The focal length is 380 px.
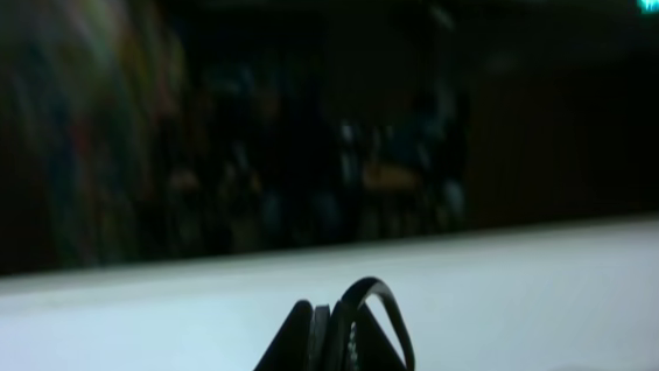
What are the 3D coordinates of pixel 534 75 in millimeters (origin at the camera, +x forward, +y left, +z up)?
(767, -419, 225)

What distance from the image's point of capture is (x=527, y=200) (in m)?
0.809

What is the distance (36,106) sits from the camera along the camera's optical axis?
558 mm

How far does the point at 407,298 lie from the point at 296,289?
0.202 metres

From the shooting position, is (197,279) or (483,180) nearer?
(197,279)

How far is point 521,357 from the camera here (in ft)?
2.552

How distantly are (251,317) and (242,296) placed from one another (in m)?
0.040

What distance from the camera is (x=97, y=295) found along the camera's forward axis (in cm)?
56.3

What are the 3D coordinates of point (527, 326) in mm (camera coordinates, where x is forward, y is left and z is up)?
(764, -405, -287)

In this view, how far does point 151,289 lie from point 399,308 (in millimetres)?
415

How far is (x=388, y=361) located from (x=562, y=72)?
0.902 meters

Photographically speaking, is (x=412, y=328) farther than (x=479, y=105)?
No

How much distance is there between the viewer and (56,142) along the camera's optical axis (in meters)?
0.573

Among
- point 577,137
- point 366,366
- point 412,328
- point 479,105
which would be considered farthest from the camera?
point 577,137

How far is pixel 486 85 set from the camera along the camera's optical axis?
2.441 feet

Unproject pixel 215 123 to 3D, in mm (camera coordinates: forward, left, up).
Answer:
(628, 189, 103)

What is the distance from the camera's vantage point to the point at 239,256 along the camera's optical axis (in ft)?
2.191

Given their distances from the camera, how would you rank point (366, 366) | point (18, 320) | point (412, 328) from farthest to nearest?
point (412, 328) → point (18, 320) → point (366, 366)

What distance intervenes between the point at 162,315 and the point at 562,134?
0.850 meters

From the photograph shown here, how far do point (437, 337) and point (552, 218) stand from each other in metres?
0.381

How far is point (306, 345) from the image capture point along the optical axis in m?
0.073

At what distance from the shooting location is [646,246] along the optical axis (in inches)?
31.68
